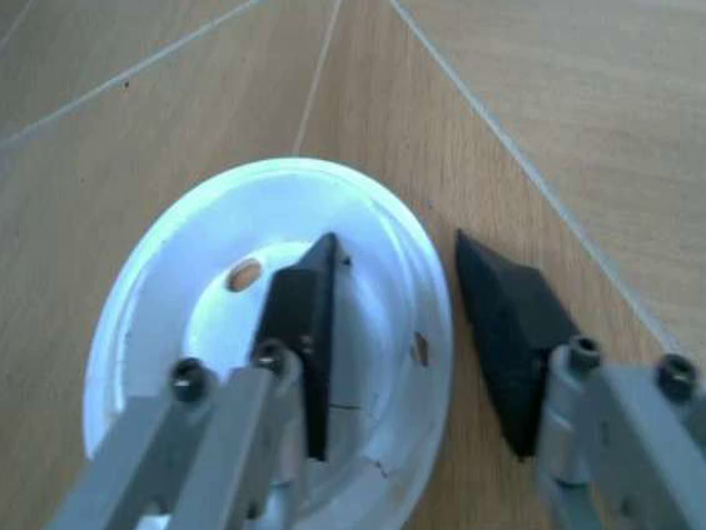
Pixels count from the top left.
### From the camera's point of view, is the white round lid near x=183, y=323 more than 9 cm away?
yes

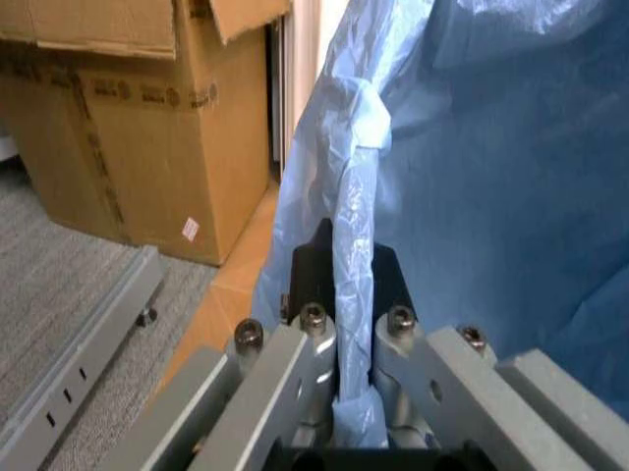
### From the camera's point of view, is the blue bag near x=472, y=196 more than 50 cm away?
no

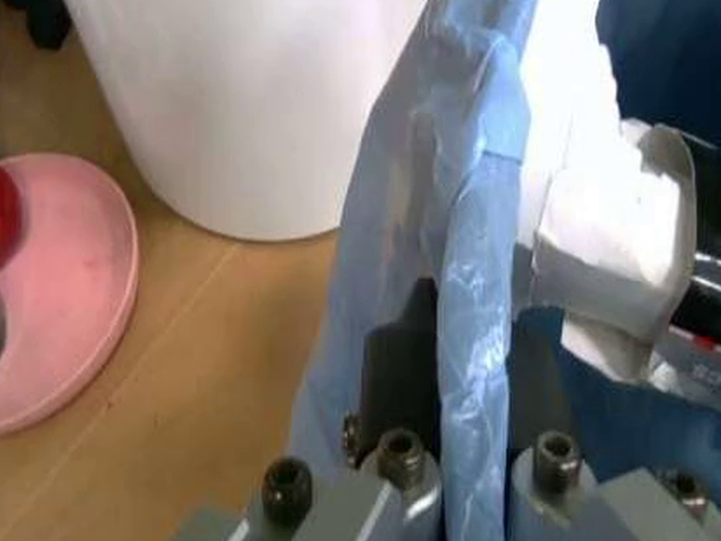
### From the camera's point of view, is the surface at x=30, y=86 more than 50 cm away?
yes

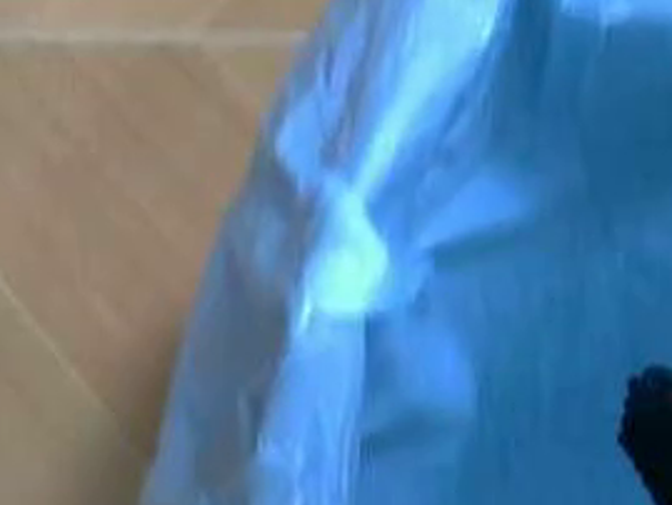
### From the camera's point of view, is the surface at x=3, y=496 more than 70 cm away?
no

